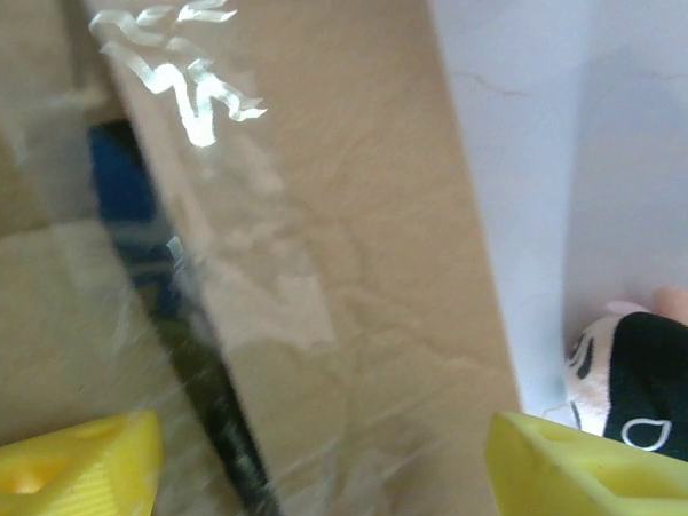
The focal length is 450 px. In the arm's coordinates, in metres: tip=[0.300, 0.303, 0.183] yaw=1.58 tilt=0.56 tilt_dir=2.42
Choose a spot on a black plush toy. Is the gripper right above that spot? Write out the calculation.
Black plush toy: pixel (627, 360)
Going straight down, the gripper lands at: (207, 318)
Error right in the picture ≈ 0.257 m
Error up in the picture ≈ -0.033 m
Picture right, in the arm's axes = (cos(yaw), sin(yaw)) = (cos(1.58), sin(1.58)) = (-0.009, 1.000)
Picture up, in the arm's axes = (-sin(yaw), cos(yaw)) = (-1.000, -0.009)
Move = error right · picture right + error up · picture up = 0.257 · (-0.009, 1.000) + (-0.033) · (-1.000, -0.009) = (0.031, 0.257) m
Target = tip + move = (0.300, 0.303) + (0.031, 0.257) = (0.331, 0.560) m
Distance to move = √(0.031² + 0.257²) = 0.259 m
Lined up (within 0.02 m)? 0.259 ≥ 0.02, so no
